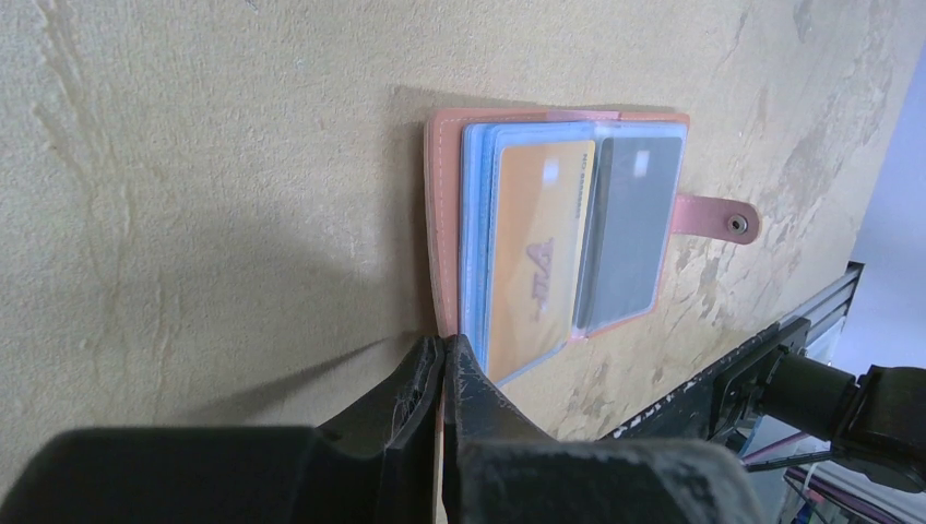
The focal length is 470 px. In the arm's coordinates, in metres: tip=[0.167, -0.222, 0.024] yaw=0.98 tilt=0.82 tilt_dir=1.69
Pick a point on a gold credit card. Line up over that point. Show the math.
Gold credit card: at (545, 174)
Going straight down, the gripper lands at: (414, 326)
Gap right in the picture ≈ 0.040 m
Gap up in the picture ≈ 0.050 m
Picture right, in the arm's axes = (cos(yaw), sin(yaw)) = (cos(0.98), sin(0.98)) = (0.557, 0.830)
Picture up, in the arm's axes = (-sin(yaw), cos(yaw)) = (-0.830, 0.557)
Move = gap right × picture right + gap up × picture up = 0.040 × (0.557, 0.830) + 0.050 × (-0.830, 0.557) = (-0.019, 0.061) m
New position = tip + move = (0.167, -0.222) + (-0.019, 0.061) = (0.148, -0.161) m
Distance to move = √((-0.019)² + 0.061²) = 0.064 m
Lined up before moving (within 0.02 m)? 0.064 ≥ 0.02, so no
